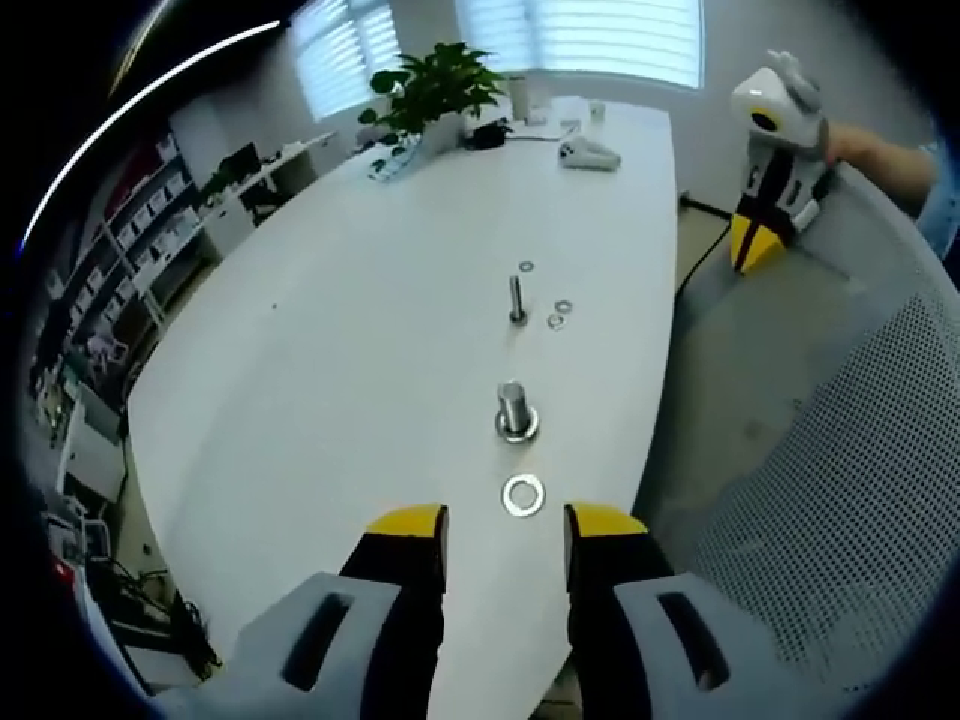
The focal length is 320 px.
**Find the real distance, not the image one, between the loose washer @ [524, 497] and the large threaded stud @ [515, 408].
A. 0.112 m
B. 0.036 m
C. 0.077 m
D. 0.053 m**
C.

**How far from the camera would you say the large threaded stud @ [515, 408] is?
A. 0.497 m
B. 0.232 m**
B.

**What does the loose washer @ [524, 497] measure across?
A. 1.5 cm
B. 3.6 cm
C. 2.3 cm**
B.

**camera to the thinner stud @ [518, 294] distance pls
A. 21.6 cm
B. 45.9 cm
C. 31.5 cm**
C.

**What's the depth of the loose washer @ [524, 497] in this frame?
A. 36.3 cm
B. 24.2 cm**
B.

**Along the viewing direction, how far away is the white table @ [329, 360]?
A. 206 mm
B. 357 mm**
B.

